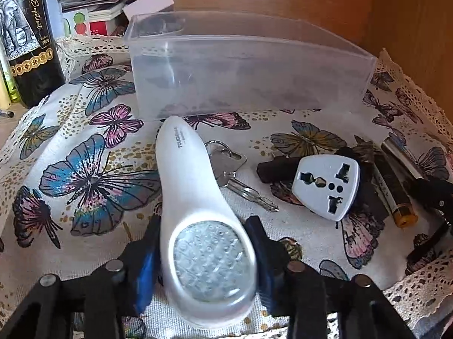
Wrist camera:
**How wide is the white foot file located at (x=209, y=258) from the gripper's point of view?**
About 3.3 centimeters

**Identify whichever of the wine bottle and the white plug adapter located at (x=325, y=181) lies farther from the camera.**
The wine bottle

**The white foot file located at (x=209, y=258) is how far from the camera?**
About 8.7 centimeters

